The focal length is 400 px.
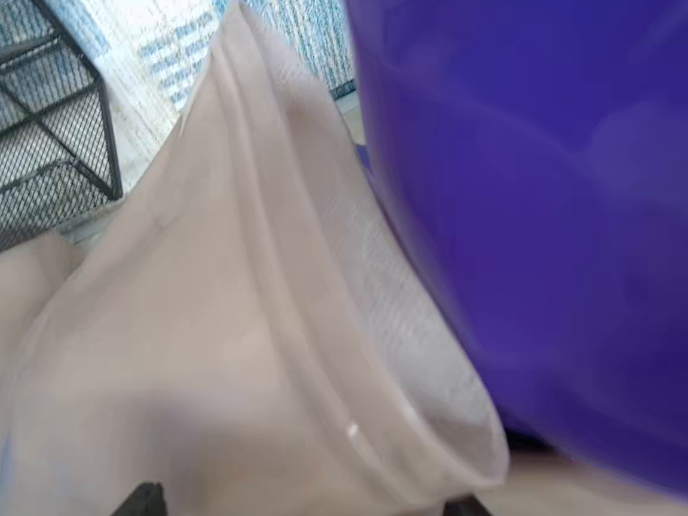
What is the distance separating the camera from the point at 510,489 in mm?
117

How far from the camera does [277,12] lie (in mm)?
326

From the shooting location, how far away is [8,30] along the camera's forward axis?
264 mm

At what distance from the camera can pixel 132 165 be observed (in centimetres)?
37.0

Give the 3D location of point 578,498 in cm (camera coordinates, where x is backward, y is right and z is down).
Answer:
(-10.9, 6.1, 5.9)

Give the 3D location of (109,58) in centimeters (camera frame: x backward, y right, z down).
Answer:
(-30.5, -18.5, -14.6)

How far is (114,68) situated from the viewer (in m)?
0.31

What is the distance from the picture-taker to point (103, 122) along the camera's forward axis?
29.0cm

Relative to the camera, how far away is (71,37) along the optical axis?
279 millimetres

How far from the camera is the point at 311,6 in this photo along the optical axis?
0.33 meters

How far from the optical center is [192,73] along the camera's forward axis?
1.099 feet
